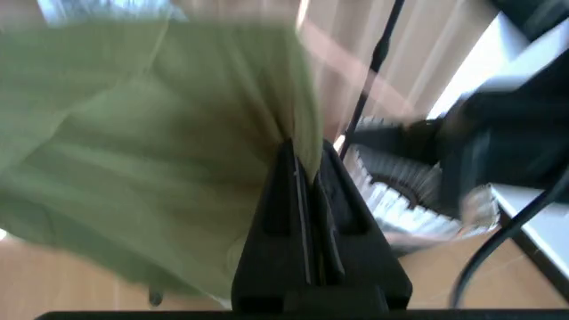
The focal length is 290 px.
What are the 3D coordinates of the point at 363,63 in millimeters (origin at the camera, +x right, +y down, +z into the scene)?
(299, -365, 1105)

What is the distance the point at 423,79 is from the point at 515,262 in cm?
91.6

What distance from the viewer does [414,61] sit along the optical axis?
1.199m

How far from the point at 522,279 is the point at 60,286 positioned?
1834 mm

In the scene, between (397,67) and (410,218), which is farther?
(397,67)

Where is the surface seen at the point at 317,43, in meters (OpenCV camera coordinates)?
(0.107, -0.384, 0.956)

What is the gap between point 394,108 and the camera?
143.2 centimetres

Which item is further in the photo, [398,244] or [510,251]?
[510,251]

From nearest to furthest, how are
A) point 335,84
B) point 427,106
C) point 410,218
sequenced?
point 410,218 → point 335,84 → point 427,106

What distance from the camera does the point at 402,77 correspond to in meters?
1.261

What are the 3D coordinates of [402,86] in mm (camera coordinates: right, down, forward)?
(524, -332, 1307)

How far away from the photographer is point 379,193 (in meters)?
0.906

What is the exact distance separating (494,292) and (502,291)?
3.8cm

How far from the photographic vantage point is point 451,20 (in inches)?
42.52

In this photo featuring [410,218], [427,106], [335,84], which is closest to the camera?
[410,218]

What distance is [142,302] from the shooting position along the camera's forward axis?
100.4 centimetres

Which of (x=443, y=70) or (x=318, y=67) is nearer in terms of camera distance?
(x=318, y=67)

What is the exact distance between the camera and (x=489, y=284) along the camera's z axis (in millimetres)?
1235

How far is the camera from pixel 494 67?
1.232 m

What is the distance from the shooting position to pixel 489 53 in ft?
4.021

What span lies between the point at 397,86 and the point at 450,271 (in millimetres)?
823

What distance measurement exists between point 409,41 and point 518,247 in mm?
1078

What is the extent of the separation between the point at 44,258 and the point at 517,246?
1.987m
